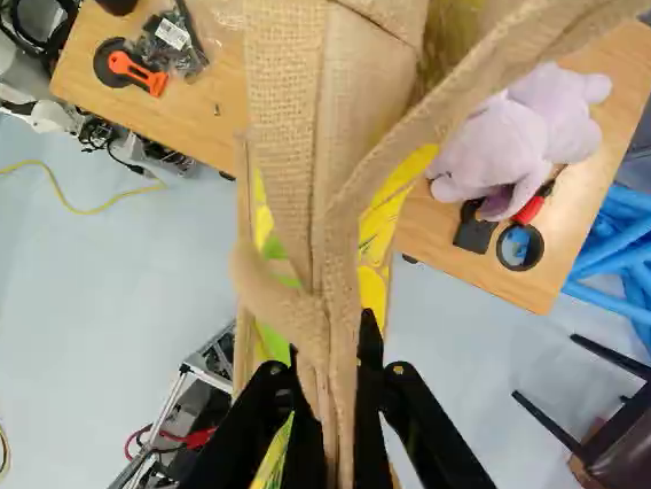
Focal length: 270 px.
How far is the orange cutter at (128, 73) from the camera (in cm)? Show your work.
Real size: about 14.6 cm
Endpoints: (97, 48), (158, 96)
Apparent size = sqrt((158 - 97)^2 + (96 - 48)^2) = 78 px
Depth = focal length * real size / apparent size = 270 * 14.6 / 78 = 50.5 cm
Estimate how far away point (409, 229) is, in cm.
52.2
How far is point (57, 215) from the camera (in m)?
1.196
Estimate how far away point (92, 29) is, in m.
0.486
